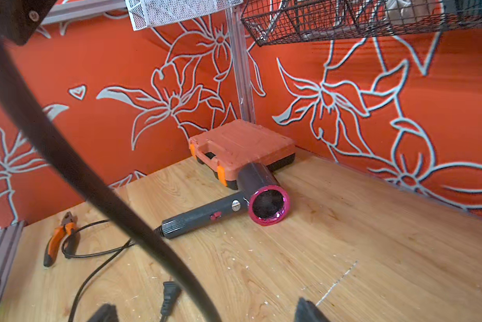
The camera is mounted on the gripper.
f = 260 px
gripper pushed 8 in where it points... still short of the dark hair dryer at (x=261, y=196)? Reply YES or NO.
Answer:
YES
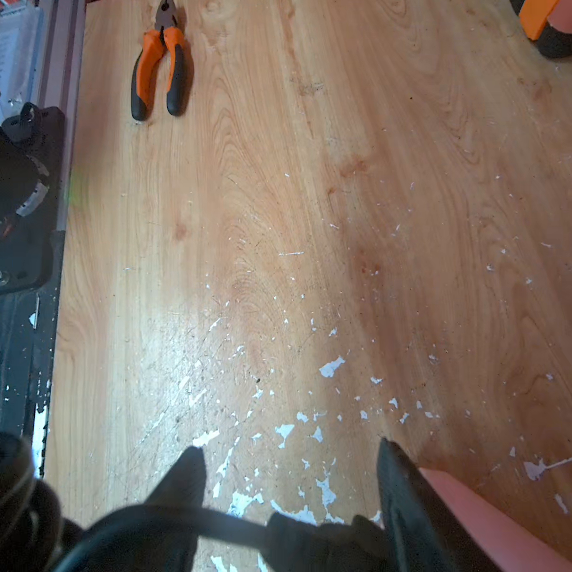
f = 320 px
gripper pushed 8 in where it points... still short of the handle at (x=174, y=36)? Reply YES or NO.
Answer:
YES
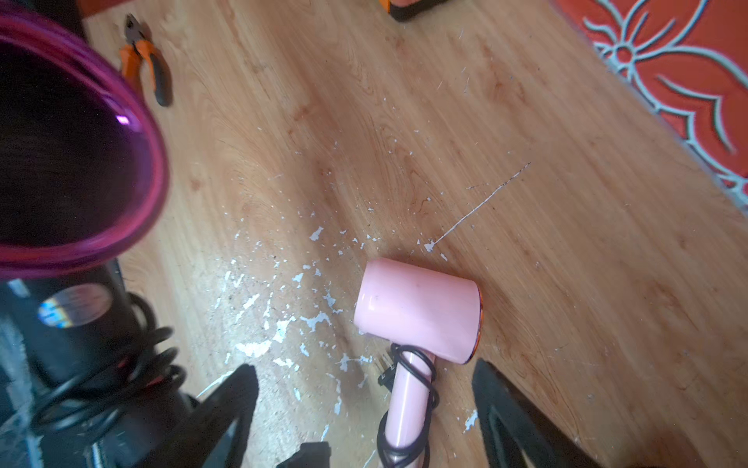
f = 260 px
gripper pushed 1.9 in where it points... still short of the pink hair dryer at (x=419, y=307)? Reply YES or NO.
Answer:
YES
